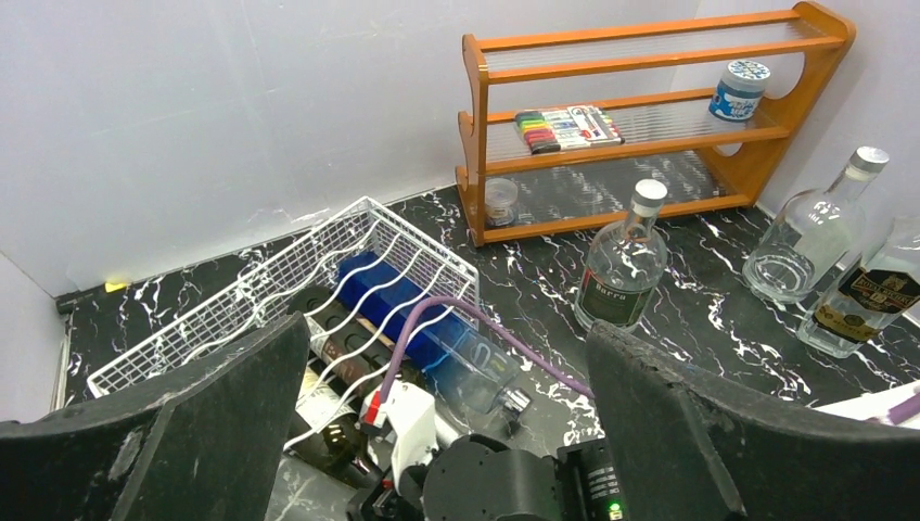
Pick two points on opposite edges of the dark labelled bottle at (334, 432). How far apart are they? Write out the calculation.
True size ≈ 7.2 cm
Opposite edges: (305, 461), (355, 412)
Size in pixels = sqrt((355 - 305)^2 + (461 - 412)^2) = 70 px
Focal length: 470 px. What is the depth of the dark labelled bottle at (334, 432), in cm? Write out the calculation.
Depth = focal length * true size / size in pixels = 470 * 7.2 / 70 = 48.3 cm
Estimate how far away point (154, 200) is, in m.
0.692
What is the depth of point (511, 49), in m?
0.611
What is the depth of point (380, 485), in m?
0.353
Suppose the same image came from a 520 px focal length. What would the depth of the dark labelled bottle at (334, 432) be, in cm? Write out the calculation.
Depth = focal length * true size / size in pixels = 520 * 7.2 / 70 = 53.5 cm
